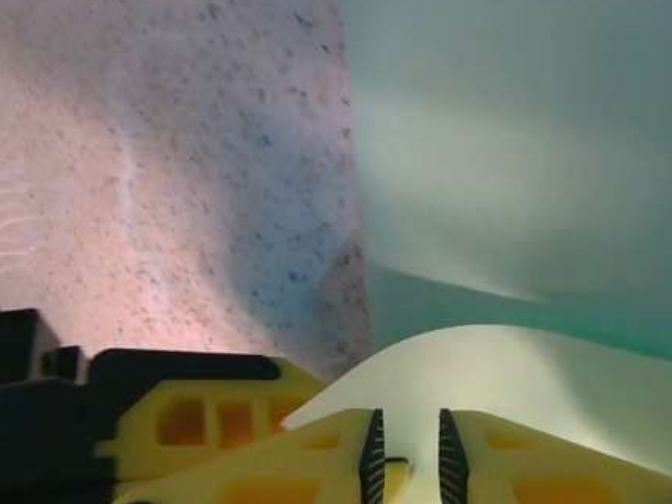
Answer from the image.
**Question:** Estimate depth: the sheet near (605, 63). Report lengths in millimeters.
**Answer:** Its depth is about 86 millimeters.

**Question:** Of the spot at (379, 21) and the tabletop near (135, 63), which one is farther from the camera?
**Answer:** My answer is the tabletop near (135, 63).

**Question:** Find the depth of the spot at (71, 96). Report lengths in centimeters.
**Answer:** Maybe 26.9 centimeters.

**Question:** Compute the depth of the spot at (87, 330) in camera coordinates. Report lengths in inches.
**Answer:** It's 13.4 inches away.

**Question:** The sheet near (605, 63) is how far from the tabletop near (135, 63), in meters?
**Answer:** Around 0.169 meters, point to point.

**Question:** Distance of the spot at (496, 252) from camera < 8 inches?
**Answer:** yes

